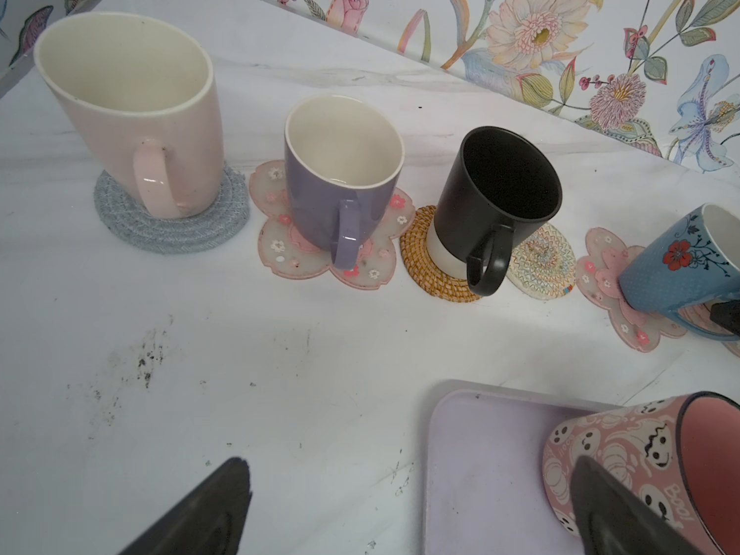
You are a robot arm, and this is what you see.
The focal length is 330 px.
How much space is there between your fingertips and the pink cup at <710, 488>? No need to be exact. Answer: 25 cm
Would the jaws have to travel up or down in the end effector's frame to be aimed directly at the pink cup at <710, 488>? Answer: down
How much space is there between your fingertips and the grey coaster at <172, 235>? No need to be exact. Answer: 26 cm
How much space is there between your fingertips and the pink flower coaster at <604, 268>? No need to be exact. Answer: 40 cm
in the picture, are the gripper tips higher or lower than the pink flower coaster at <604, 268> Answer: lower
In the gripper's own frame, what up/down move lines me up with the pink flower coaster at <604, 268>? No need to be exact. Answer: down by 7 cm
